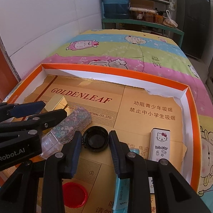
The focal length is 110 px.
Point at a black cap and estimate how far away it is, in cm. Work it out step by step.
Pixel: (95, 138)
Opposite edges: (95, 125), (95, 152)
Apparent size = 152 - 125 = 27 px
Physical size ≈ 3.1 cm
Distance from the camera = focal length × physical size / apparent size = 110 × 3.1 / 27 = 12.6 cm
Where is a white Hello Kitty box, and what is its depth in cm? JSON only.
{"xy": [159, 143], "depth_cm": 10.5}
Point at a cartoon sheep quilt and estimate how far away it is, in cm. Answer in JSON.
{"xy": [133, 52], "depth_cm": 27.9}
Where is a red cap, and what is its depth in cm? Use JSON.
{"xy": [74, 197], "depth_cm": 8.5}
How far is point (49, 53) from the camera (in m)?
0.352
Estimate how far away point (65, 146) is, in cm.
9.2
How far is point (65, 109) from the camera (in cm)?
16.6
